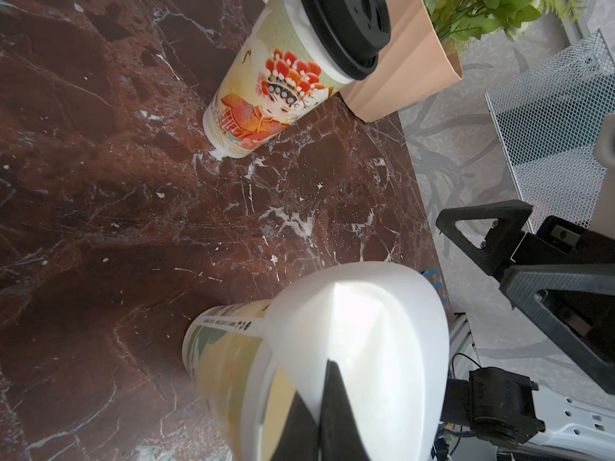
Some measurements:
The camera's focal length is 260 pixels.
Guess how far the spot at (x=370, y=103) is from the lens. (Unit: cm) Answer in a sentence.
The z-distance from the camera to the spot at (x=370, y=103) is 48 cm.

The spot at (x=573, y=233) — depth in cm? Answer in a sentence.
The distance from the camera to the spot at (x=573, y=233) is 19 cm.

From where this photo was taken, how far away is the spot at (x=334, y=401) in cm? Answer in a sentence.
From where the picture was taken, the spot at (x=334, y=401) is about 7 cm away.

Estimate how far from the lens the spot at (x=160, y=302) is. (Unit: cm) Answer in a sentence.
The scene depth at the spot at (x=160, y=302) is 22 cm.

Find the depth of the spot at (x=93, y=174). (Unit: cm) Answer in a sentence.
The distance from the camera to the spot at (x=93, y=174) comes out to 21 cm.

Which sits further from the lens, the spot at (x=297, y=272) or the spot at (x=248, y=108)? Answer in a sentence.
From the camera's viewpoint, the farther of the spot at (x=248, y=108) and the spot at (x=297, y=272) is the spot at (x=297, y=272).

